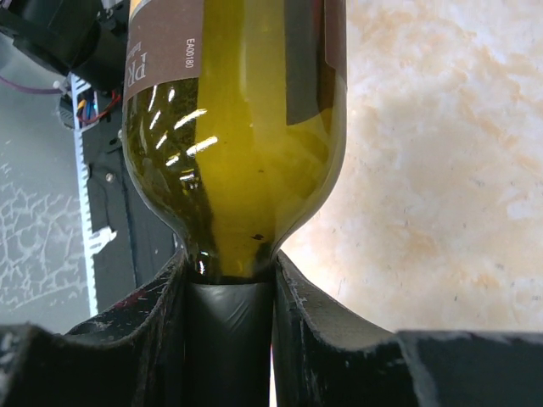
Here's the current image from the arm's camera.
- How far does the spot at pixel <56, 61> lie from the point of view of this shot, in centimeters?
- It's roughly 32.7cm from the lens.
- Is the spot at pixel <137, 276> further back in the scene than the spot at pixel <467, 109>?
- Yes.
- Could you estimate how far the spot at pixel <165, 44> is from the camera, in centimeters?
- 9.5cm.
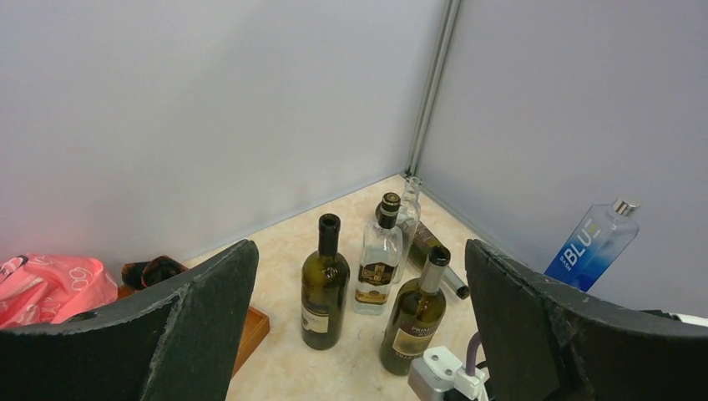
- How far does the spot at pixel <265, 126> lie from the point of view of this shot, in centimeters?
- It's roughly 72.1cm from the lens.
- Is the spot at pixel <422, 43> further back in the scene than the spot at pixel <439, 316>?
- Yes.
- Could you estimate how far the spot at pixel <189, 190> is from the camera, in centimeters?
- 69.1cm.
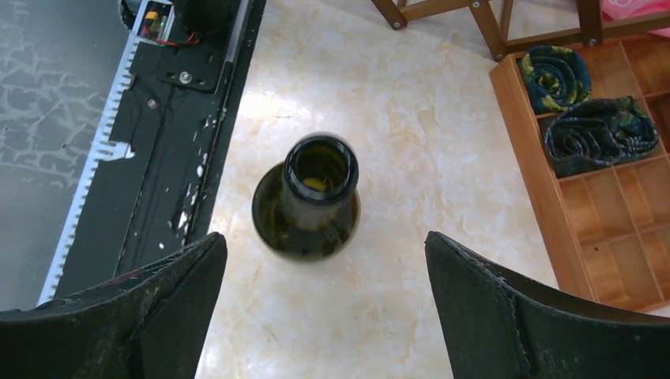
- How far does the spot at pixel <171, 208> lie from the point of view of this shot, in centimeters?
- It's roughly 39.2cm from the lens.
- Is the spot at pixel <58, 340> further back in the scene than the spot at pixel <585, 114>?
- No.
- Could you estimate how far the spot at pixel <69, 50> is from the camera, in centimeters?
- 40.5cm.
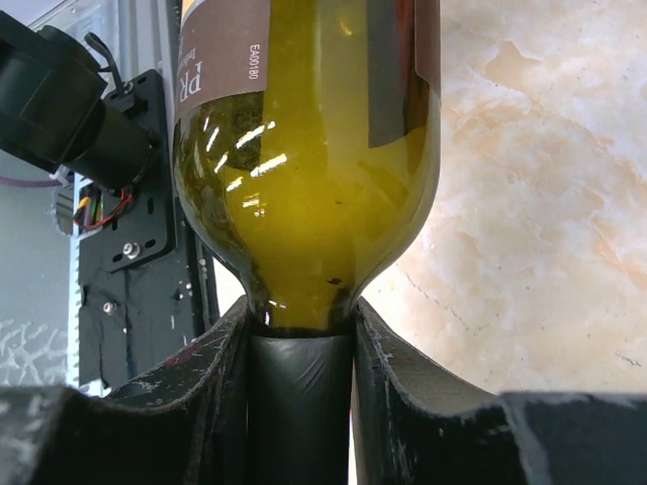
- How far does the spot at pixel <588, 207> lie from the point of view of this shot, in centimeters?
- It's roughly 24.3cm from the lens.
- Is the spot at pixel <230, 381> further back in the scene than the spot at pixel <312, 337>?
- No.
- Could you estimate how far the spot at pixel <97, 187> is from the camera, in centimeters?
- 40.7cm.
